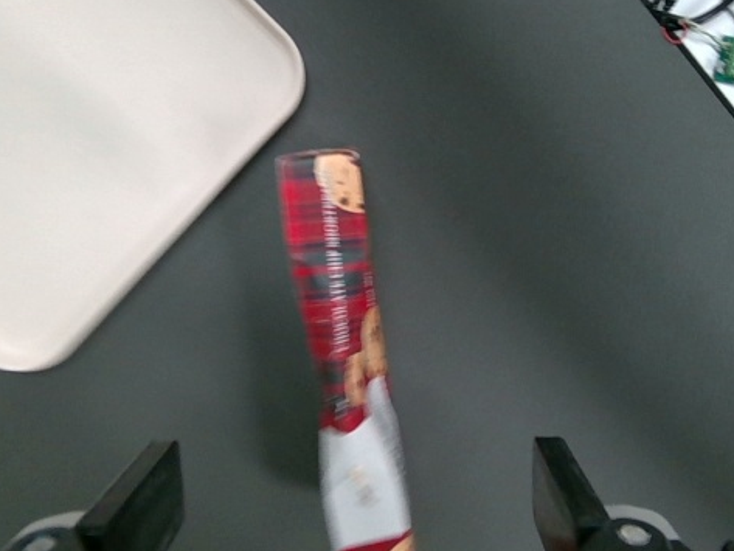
Operator: Less than 30 in from the camera: is that where the tray at pixel (53, 101) is? Reply YES or NO.
Robot: YES
Operator: Tell me the distance from the viewpoint to the spot at pixel (579, 30).
Robot: 15.5 in
Operator: Work out how far the spot at pixel (694, 205) is from the camera's viewpoint.
Robot: 16.6 in
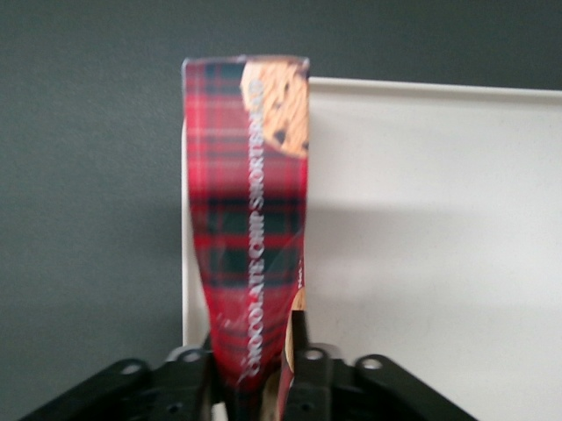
Operator: Less than 5.5 in from the camera: is that where the spot at pixel (352, 146) is? Reply YES or NO.
Robot: NO
Operator: Tell me the distance from the viewpoint to the box at pixel (250, 220).
Robot: 4.1 in
Operator: Work out how far the spot at pixel (234, 328) is from the camera's viewpoint.
Robot: 4.3 in
